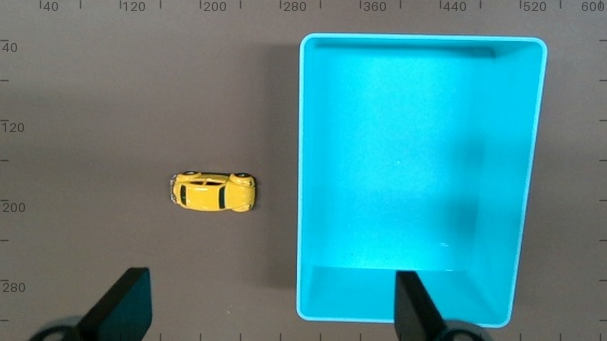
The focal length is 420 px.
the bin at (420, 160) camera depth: 20.9 inches
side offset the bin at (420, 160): Right: 6.4 inches
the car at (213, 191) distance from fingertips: 14.6 inches
